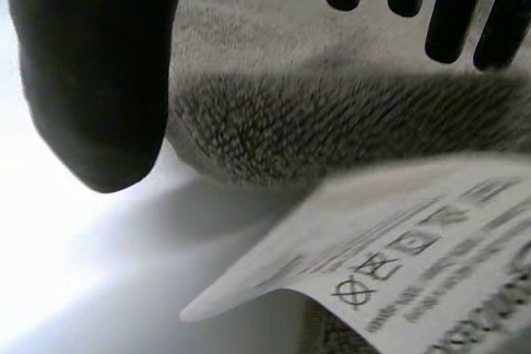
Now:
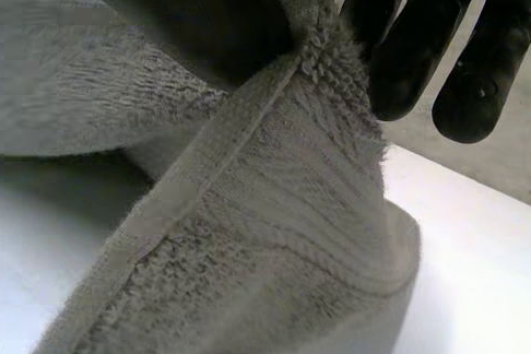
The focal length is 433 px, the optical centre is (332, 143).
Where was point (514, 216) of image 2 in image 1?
out of view
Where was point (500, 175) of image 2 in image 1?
out of view
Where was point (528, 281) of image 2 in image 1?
out of view
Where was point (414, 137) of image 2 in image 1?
out of view
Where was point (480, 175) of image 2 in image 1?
out of view
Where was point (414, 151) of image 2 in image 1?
out of view
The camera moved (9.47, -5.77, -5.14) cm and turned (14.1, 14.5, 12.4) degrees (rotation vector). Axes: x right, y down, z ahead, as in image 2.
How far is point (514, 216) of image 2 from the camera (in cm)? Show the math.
Match in image 1: out of view, so can't triangulate
Depth by eye: about 60.3 cm
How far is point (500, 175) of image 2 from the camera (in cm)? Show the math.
Match in image 1: out of view, so can't triangulate
Depth by eye: about 66.2 cm
